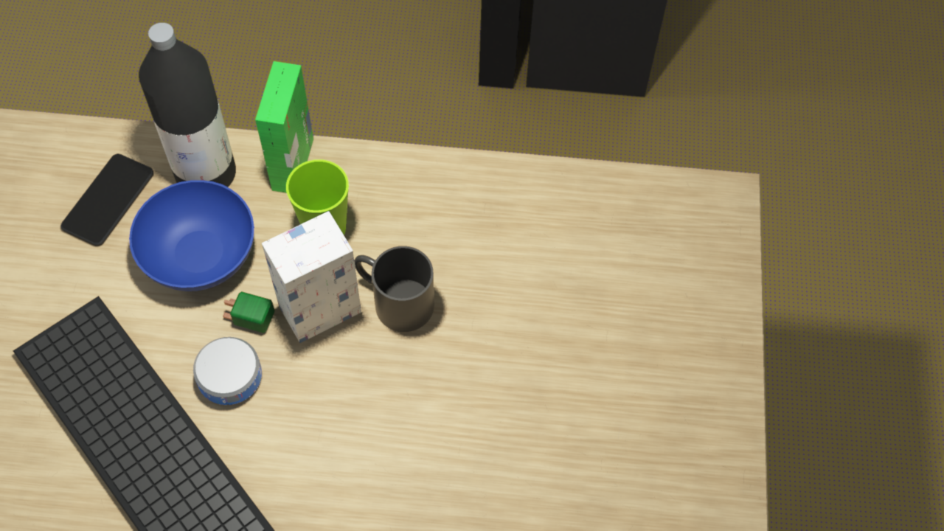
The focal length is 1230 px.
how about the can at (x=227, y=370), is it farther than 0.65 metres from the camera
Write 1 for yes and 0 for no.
1
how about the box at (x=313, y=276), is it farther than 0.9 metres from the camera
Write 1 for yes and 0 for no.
1
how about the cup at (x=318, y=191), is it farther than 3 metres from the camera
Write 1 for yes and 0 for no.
0
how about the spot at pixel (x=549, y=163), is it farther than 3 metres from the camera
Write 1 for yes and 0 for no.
0
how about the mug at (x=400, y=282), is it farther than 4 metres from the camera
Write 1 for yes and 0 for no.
0
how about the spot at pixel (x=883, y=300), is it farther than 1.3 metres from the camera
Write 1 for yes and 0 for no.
1
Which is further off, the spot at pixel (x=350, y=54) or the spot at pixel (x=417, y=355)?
the spot at pixel (x=350, y=54)
